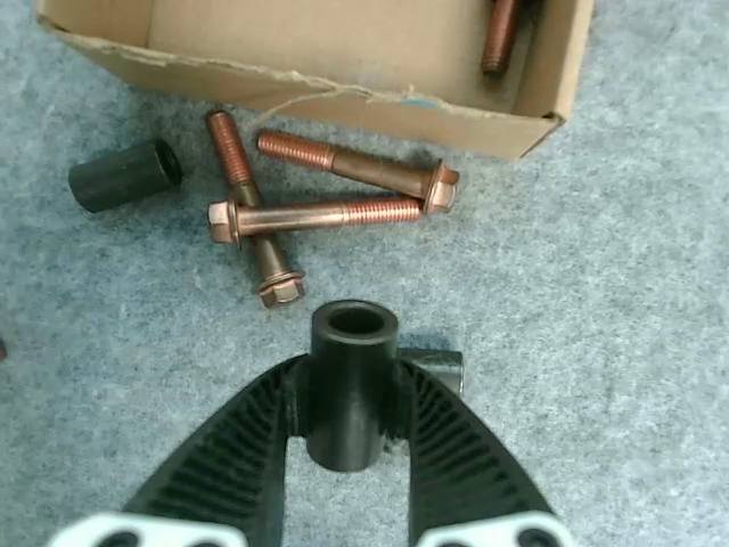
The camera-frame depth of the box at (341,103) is 16.1 cm.
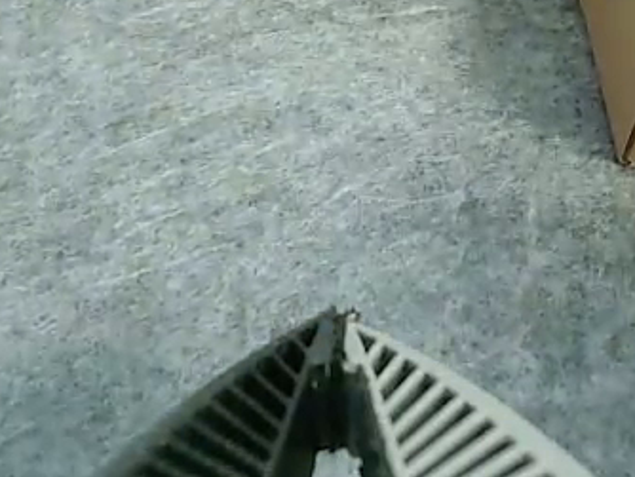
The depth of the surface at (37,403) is 18.9 cm.
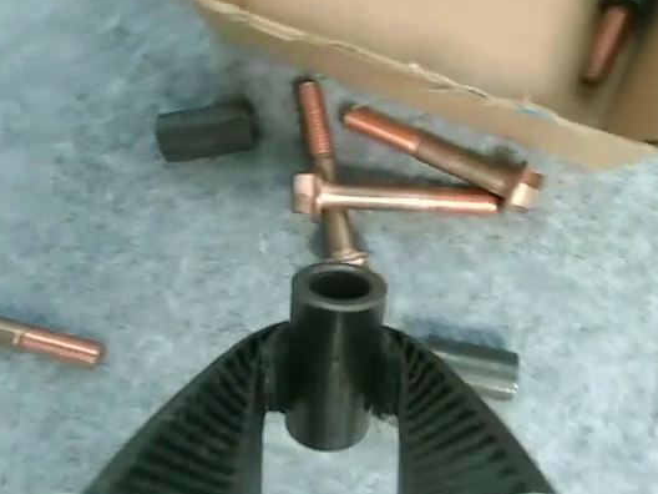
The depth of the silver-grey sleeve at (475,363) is 19.7 cm.
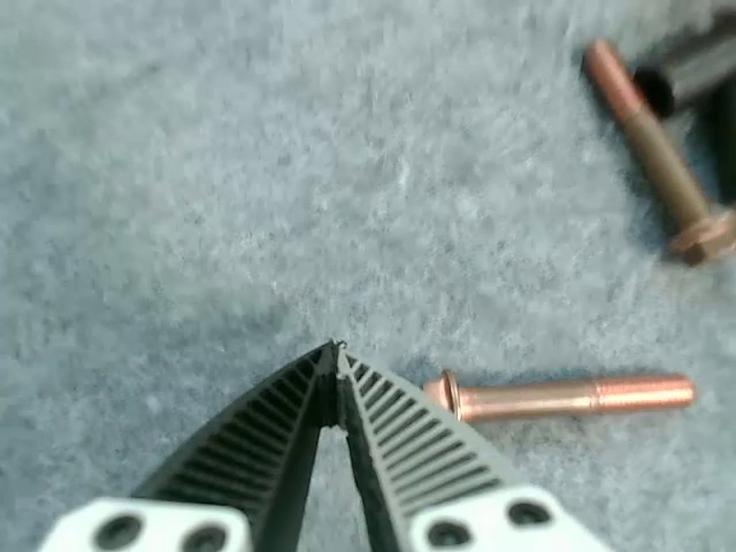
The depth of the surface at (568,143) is 16.3 cm.
